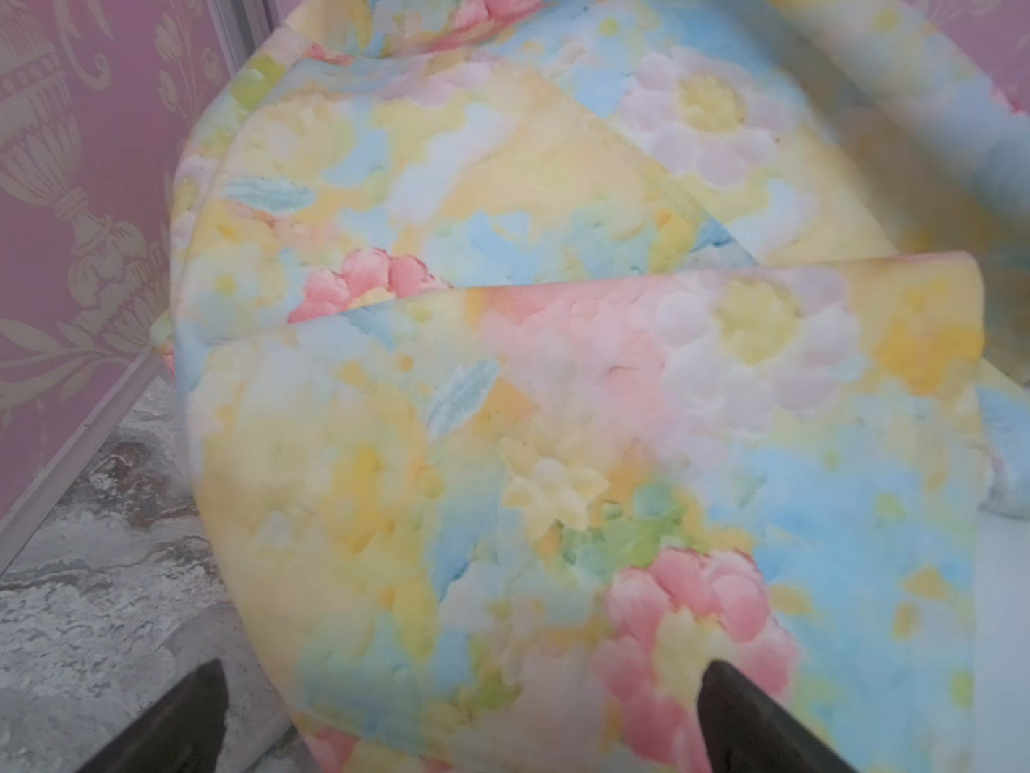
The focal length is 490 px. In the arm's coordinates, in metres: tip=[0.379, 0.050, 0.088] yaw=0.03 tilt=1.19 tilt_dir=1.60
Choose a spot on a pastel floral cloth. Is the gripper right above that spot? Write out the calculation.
Pastel floral cloth: at (609, 260)
Spot straight below the gripper: (459, 719)
Error right in the picture: about 0.046 m
Error up in the picture: about 0.104 m
Picture right, in the arm's axes = (cos(yaw), sin(yaw)) = (cos(0.03), sin(0.03)) = (1.000, 0.030)
Picture up, in the arm's axes = (-sin(yaw), cos(yaw)) = (-0.030, 1.000)
Move = error right * picture right + error up * picture up = 0.046 * (1.000, 0.030) + 0.104 * (-0.030, 1.000) = (0.043, 0.105) m
Goal = tip + move = (0.379, 0.050) + (0.043, 0.105) = (0.422, 0.155) m
Length of the move = sqrt(0.043^2 + 0.105^2) = 0.113 m
Lined up (within 0.02 m)? 0.113 >= 0.02, so no
